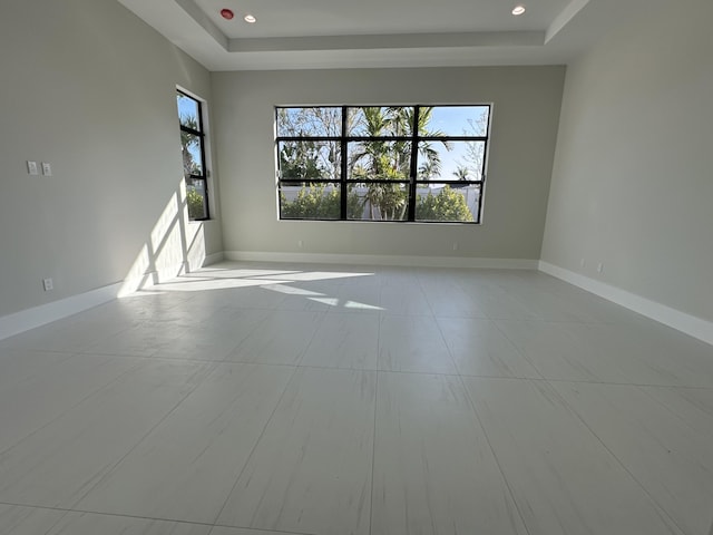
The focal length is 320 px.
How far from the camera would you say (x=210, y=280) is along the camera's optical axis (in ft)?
14.9

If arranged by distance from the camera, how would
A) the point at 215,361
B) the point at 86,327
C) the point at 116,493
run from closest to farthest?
1. the point at 116,493
2. the point at 215,361
3. the point at 86,327

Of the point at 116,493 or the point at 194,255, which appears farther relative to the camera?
the point at 194,255

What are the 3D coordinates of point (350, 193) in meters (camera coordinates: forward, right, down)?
(5.78, -0.11, -1.34)

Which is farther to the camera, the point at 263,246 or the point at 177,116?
the point at 263,246

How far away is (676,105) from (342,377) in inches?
157

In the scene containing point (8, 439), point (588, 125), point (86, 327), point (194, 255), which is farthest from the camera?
point (194, 255)

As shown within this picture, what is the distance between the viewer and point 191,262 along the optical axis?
507 cm

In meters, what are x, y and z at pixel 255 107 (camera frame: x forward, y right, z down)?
(5.50, -1.73, -2.74)

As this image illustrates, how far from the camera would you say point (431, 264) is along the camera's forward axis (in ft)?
18.9

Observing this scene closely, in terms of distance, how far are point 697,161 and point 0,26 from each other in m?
5.83

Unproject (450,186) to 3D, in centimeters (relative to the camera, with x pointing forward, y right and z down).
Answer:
(555, 163, -140)

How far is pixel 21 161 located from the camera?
2650 mm

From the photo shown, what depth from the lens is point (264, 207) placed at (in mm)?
5855

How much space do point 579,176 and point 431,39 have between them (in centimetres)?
282

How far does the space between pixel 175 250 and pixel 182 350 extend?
109 inches

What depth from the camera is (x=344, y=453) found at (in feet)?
4.76

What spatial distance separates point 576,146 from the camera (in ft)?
15.2

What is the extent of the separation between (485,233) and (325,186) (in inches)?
115

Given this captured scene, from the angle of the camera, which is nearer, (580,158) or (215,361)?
(215,361)

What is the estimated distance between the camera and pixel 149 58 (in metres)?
3.99

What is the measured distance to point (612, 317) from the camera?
129 inches

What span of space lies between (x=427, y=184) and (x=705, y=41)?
3363mm
